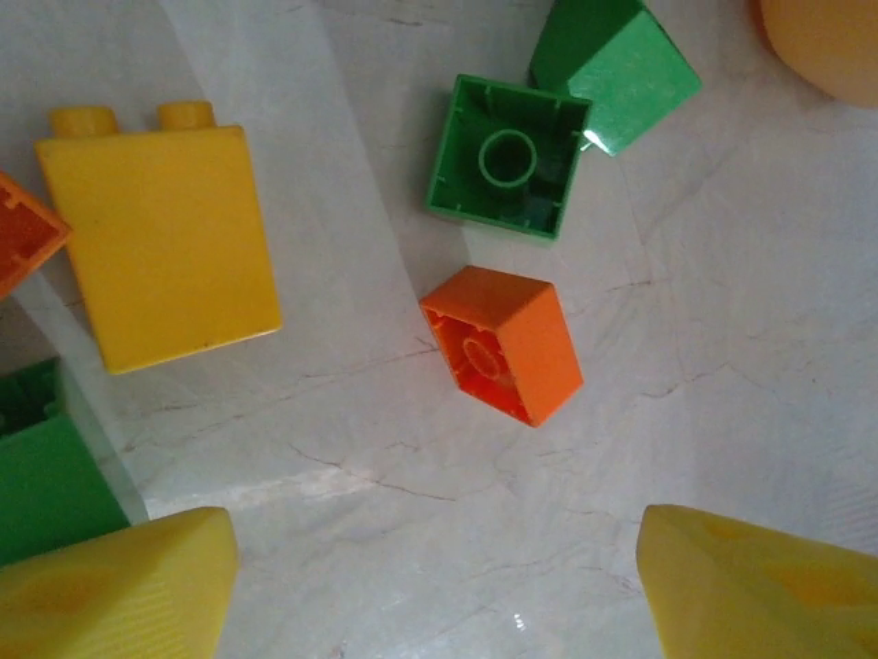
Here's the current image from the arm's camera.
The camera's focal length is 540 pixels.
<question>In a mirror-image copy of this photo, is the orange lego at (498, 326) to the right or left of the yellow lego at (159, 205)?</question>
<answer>left</answer>
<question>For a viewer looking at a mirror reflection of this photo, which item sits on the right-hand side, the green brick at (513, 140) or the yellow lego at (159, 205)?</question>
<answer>the yellow lego</answer>
